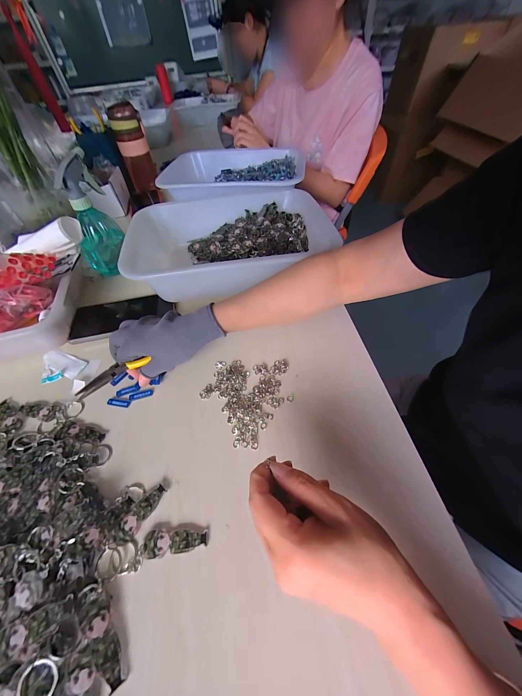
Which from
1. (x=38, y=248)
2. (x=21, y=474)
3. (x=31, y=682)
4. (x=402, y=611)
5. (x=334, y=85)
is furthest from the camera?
(x=334, y=85)

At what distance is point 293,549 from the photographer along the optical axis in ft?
0.489

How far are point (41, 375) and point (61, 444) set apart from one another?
0.134 meters

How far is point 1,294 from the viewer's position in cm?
33.3

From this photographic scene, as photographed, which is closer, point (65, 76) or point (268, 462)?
point (268, 462)

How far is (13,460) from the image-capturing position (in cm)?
28.3

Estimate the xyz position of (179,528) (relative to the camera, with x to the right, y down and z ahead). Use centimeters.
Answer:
(-7.9, 17.4, 24.5)

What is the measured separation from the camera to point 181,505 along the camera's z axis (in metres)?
0.259

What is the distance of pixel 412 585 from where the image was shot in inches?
6.00

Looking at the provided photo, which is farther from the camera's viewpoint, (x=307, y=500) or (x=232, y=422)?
(x=232, y=422)

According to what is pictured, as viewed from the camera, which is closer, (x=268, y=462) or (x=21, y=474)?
(x=268, y=462)

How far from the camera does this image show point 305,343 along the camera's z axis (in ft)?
1.186

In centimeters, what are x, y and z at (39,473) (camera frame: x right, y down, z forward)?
(-23.5, 13.3, 26.9)

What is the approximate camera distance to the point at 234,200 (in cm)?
50.3

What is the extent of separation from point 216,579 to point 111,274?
518 millimetres

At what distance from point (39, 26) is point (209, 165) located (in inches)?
76.39

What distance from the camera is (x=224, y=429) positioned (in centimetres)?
30.2

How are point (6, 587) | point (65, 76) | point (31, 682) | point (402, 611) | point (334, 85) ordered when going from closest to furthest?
point (402, 611)
point (31, 682)
point (6, 587)
point (334, 85)
point (65, 76)

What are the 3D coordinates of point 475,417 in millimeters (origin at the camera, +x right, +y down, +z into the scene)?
(188, 61, 225)

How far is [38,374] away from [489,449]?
0.540m

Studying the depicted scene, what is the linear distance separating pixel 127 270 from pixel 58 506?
11.09 inches

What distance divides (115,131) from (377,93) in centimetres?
68.4

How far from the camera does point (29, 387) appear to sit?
13.92 inches
